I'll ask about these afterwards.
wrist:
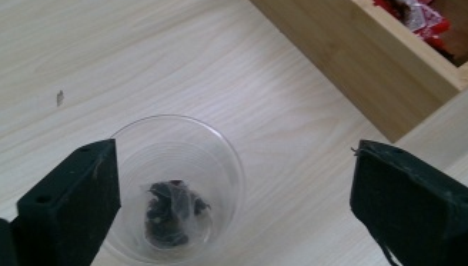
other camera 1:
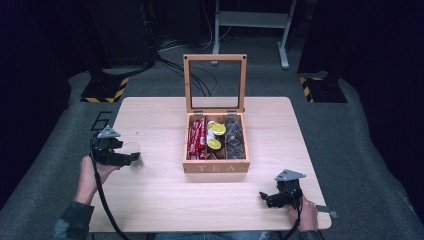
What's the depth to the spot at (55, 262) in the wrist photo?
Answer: 0.062 m
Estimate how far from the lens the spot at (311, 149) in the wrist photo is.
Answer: 0.255 m
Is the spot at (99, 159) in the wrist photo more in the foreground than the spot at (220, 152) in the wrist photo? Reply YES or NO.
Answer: YES
